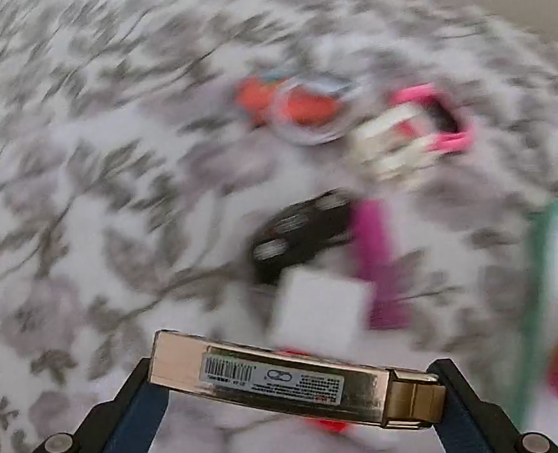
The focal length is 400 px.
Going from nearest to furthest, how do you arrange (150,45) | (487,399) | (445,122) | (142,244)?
(487,399) → (142,244) → (445,122) → (150,45)

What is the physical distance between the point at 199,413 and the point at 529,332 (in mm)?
199

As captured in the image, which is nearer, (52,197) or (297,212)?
(297,212)

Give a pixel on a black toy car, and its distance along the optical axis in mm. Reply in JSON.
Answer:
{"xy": [301, 233], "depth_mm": 212}

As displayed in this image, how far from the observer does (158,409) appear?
0.10 metres

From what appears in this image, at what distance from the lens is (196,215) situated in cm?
25.2

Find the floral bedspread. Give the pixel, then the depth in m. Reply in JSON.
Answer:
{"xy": [38, 204], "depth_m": 0.260}

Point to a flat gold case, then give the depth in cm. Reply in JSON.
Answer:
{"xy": [295, 378], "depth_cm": 9.6}

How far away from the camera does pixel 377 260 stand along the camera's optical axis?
0.23 meters

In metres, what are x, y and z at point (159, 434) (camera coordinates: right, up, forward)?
(-0.068, -0.114, 0.190)

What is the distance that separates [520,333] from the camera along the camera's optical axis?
0.688 feet

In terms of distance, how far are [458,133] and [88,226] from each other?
10.61 inches

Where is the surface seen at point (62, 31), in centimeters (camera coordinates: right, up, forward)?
(-25.2, 23.3, 37.2)

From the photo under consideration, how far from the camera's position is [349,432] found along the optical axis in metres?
0.19

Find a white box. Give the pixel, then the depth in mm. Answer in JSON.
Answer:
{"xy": [323, 310], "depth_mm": 194}

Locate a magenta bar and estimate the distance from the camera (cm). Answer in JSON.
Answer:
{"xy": [378, 262], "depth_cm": 22.5}

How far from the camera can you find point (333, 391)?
0.09 m

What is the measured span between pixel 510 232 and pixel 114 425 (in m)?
0.26

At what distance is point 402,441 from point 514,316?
0.11 m

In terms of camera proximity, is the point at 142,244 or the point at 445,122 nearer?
the point at 142,244

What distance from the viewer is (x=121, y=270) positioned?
0.23 meters

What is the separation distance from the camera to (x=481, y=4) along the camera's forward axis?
38.7cm
